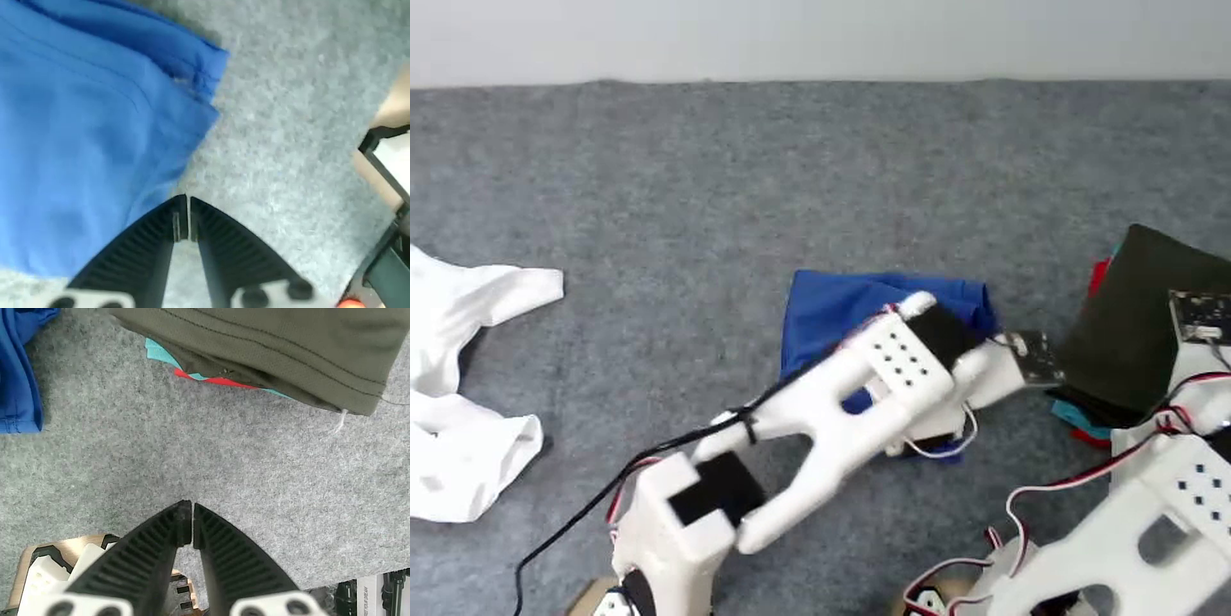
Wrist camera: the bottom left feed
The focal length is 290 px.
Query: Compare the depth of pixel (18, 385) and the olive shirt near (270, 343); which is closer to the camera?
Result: the olive shirt near (270, 343)
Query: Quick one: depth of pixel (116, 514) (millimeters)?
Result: roughly 227 millimeters
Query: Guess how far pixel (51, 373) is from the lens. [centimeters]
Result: roughly 19.5 centimeters
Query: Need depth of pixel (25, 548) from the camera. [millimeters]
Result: roughly 228 millimeters
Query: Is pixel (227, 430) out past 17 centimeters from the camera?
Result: yes
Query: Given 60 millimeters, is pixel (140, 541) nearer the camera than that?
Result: no
